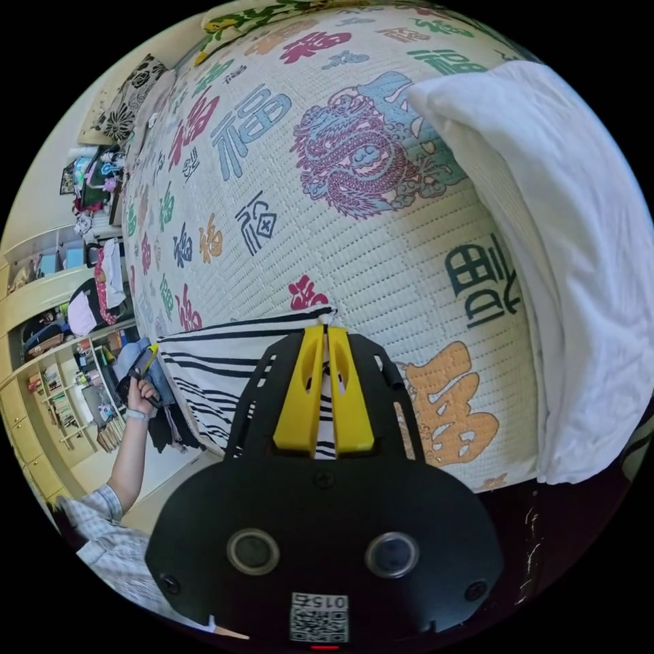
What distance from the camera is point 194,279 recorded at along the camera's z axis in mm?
241

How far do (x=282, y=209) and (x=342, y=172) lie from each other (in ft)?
0.206

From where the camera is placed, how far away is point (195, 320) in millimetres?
272

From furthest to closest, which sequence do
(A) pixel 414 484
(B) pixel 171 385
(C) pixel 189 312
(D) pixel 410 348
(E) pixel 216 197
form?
(B) pixel 171 385 > (C) pixel 189 312 > (E) pixel 216 197 > (D) pixel 410 348 > (A) pixel 414 484

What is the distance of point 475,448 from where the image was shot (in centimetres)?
13.8

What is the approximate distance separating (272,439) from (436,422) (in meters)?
0.155

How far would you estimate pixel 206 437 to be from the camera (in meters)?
0.456

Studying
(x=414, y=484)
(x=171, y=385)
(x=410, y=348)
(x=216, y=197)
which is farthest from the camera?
(x=171, y=385)

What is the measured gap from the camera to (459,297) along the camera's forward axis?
116mm

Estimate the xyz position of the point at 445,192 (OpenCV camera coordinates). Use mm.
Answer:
(81, -98, 97)

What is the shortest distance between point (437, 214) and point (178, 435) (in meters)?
0.908

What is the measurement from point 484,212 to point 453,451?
0.702 feet

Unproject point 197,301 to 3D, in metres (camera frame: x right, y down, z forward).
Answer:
(-0.203, -0.049, 0.252)

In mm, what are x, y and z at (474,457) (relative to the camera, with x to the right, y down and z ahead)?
(154, 131, 141)

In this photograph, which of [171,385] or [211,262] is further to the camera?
[171,385]

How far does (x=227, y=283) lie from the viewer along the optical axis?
209 millimetres

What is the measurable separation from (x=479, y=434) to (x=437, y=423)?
4.8 centimetres

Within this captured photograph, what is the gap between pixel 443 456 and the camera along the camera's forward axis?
156mm

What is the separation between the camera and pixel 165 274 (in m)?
0.294

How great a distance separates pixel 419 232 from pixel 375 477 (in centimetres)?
14.0

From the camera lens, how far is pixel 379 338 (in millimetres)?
150

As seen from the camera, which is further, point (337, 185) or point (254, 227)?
point (254, 227)

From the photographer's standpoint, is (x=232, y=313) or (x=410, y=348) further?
(x=232, y=313)
